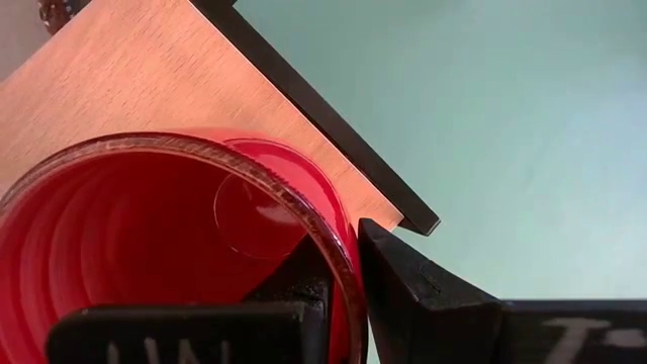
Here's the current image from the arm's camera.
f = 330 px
viewer distance to pixel (429,279): 6.5 centimetres.
pixel (522,27) distance to camera: 35.8 centimetres.
pixel (625,204) distance from viewpoint: 38.5 centimetres.
true distance pixel (395,322) to pixel (313,139): 12.4 centimetres.
pixel (92,36) → pixel (522,27) length: 40.0 centimetres.
depth difference (pixel (182,116) farther than pixel (395,322)): 10.0 centimetres.
range to pixel (92,36): 16.2 centimetres.
